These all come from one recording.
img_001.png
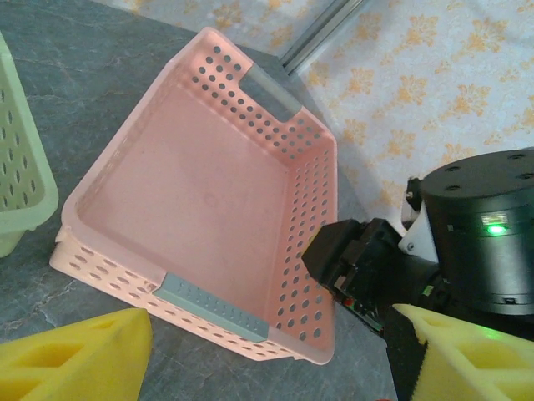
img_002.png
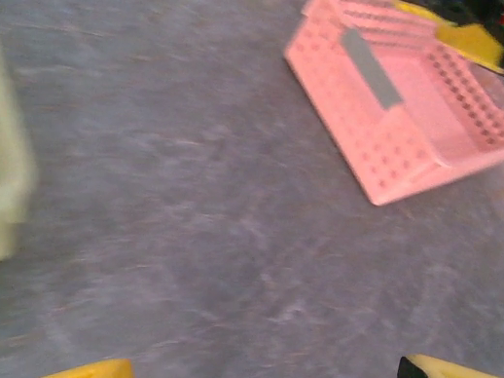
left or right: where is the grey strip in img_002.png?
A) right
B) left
A
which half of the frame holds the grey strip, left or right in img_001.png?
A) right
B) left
B
